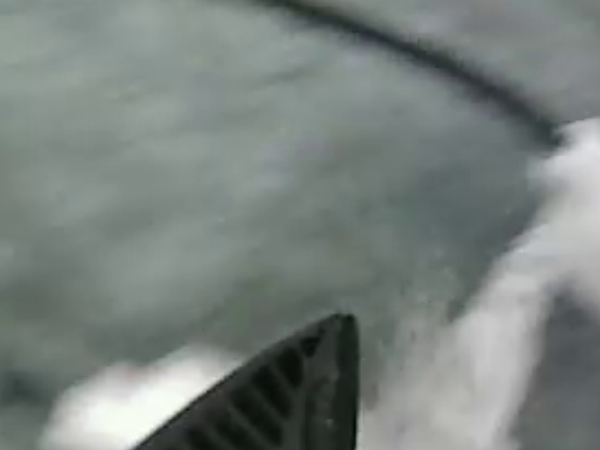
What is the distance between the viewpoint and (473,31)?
0.180 metres

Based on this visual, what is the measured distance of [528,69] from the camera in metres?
0.182

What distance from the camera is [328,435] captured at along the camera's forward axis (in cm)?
12.0

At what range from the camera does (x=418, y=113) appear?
17.8 centimetres

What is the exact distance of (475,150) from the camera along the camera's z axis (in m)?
0.179

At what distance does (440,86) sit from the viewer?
17.9 centimetres
